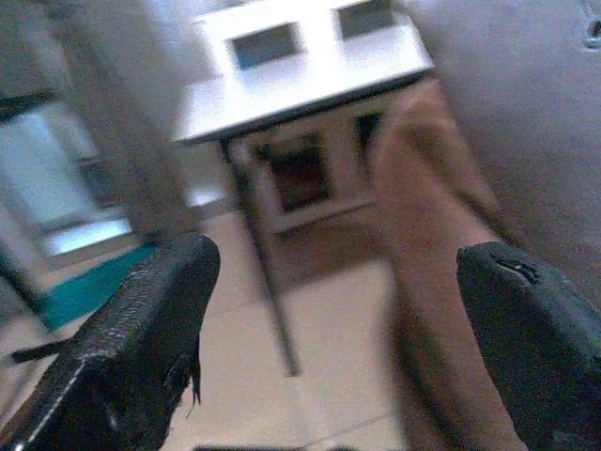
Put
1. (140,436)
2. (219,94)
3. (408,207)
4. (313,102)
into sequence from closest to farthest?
(140,436), (408,207), (313,102), (219,94)

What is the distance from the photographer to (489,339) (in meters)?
0.085

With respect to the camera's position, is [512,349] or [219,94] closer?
[512,349]

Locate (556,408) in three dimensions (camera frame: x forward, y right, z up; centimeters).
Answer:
(6.6, 4.2, -3.1)

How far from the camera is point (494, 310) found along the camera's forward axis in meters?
0.082

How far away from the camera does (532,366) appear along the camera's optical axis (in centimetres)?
7.1

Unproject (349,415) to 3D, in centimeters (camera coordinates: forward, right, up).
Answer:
(88.1, 9.6, -43.9)

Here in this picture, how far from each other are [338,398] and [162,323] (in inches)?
37.05

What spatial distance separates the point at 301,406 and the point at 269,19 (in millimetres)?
1038

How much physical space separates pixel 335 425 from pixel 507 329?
2.959 ft

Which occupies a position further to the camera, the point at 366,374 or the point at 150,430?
the point at 366,374

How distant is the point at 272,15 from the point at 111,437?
47.28 inches

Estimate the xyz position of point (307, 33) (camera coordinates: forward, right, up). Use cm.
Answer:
(112.9, -0.2, 56.9)

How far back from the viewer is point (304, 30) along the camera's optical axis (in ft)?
3.684

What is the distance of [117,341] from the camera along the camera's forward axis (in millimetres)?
60

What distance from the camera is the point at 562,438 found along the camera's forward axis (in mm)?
65

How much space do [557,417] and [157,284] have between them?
0.074m

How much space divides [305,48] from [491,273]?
3.824 ft

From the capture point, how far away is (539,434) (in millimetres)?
69

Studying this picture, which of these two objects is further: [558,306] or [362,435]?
[362,435]

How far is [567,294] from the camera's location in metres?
0.069

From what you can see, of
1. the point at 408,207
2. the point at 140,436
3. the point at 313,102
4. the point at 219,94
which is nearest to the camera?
the point at 140,436

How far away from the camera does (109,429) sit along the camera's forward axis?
60 mm
